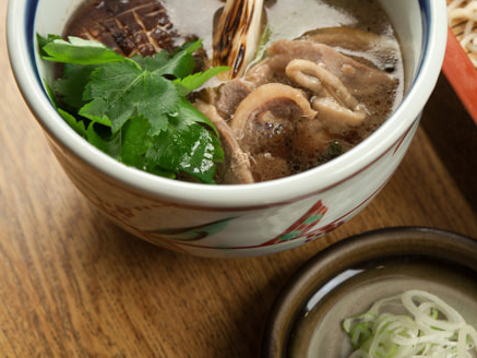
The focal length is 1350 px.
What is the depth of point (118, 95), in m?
0.388
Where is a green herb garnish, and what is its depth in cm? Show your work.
Pixel: (135, 105)
Endpoints: (37, 37), (223, 159)
Apparent size = sqrt((223 - 37)**2 + (159 - 37)**2) = 222 px
Real size ~ 6.4 cm
Distance = focal length * real size / apparent size = 1350 * 6.4 / 222 = 38.9 cm
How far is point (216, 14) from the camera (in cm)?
43.0
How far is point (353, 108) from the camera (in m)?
0.411
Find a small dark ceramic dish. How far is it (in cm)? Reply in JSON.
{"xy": [400, 273], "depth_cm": 44.1}
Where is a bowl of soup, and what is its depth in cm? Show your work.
Pixel: (226, 47)
Endpoints: (10, 47), (442, 44)
Apparent size = sqrt((442 - 10)**2 + (47 - 44)**2) = 432 px
Real size ~ 13.1 cm
Distance = focal length * real size / apparent size = 1350 * 13.1 / 432 = 40.9 cm
